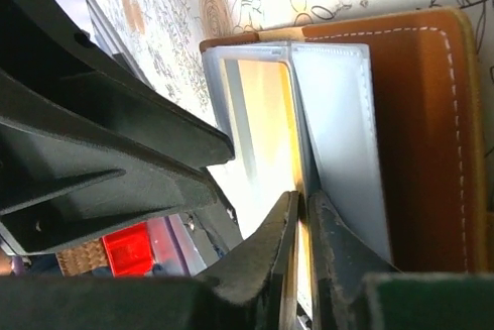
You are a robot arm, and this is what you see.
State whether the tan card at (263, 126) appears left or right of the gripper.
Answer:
left
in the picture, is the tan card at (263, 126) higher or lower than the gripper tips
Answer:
higher
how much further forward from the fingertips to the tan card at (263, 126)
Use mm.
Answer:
25 mm
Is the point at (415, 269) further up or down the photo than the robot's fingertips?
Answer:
down
